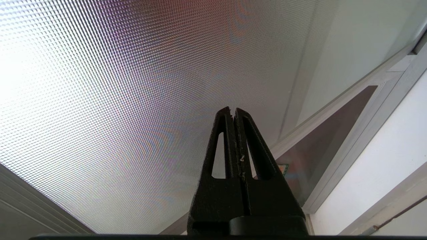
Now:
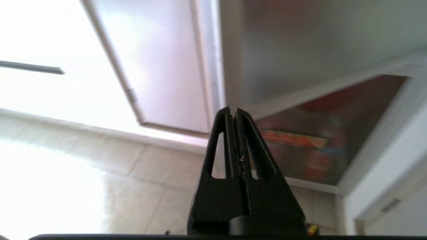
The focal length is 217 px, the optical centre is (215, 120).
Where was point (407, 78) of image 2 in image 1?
[377, 87]
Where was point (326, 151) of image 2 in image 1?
[287, 177]
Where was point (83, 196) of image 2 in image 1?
out of view
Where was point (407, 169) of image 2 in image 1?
[387, 196]
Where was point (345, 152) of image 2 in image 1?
[308, 175]
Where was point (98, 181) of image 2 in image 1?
out of view
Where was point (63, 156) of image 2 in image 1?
out of view
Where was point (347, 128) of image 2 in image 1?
[308, 150]
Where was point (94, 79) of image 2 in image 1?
out of view
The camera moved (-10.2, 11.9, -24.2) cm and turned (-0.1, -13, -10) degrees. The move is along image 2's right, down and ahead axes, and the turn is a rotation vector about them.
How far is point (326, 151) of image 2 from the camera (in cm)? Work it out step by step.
In image 1: (287, 177)
Lens distortion: small
Corrected for the turn = (287, 177) rotated by (0.1, 13, 10) degrees = (334, 200)
Parallax in y = 200 - 151 = 49 px
Pixels from centre = 200 - 120 = 80 px
Depth = (focal length * move down - pixels from centre * move ahead) / parallax = (217 * 11.9 - 80 * (-24.2)) / 49 = (2582.3 - (-1936)) / 49 = 4518.3 / 49 = 92.2 cm
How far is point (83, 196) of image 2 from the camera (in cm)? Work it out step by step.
In image 1: out of view, so can't triangulate
Depth by eye: about 143.4 cm
